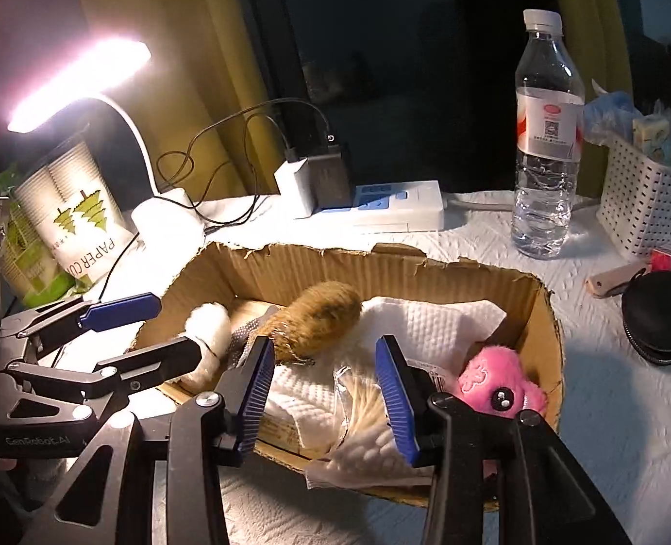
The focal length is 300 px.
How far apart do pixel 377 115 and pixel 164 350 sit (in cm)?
71.1

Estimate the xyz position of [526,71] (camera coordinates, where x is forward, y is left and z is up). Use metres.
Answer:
(0.156, -0.150, 0.153)

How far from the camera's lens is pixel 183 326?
0.225 metres

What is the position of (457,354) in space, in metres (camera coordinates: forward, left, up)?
(0.172, -0.077, -0.052)

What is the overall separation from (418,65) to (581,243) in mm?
559

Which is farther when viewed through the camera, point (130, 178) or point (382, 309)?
point (130, 178)

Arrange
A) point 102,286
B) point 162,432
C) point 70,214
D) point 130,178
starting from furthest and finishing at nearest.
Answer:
1. point 130,178
2. point 102,286
3. point 70,214
4. point 162,432

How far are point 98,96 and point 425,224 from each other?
1.250 feet

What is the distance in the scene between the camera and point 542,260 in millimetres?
241

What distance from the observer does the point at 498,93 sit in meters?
0.560

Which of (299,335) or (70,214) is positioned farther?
(70,214)

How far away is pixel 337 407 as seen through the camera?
13.6 cm

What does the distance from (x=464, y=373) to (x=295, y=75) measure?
2.257 ft

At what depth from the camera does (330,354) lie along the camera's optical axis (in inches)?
6.27

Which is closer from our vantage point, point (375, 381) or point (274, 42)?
point (375, 381)

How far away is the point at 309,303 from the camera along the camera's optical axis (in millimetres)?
158

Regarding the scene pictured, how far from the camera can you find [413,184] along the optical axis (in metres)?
0.341

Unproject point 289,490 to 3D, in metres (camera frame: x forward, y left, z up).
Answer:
(0.149, 0.027, -0.137)

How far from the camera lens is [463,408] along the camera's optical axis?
74mm

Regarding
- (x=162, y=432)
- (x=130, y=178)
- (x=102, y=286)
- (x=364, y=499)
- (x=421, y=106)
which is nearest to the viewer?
(x=162, y=432)

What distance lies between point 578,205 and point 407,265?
0.296m

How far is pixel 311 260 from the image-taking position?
0.700 ft

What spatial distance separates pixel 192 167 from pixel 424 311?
48.2 cm
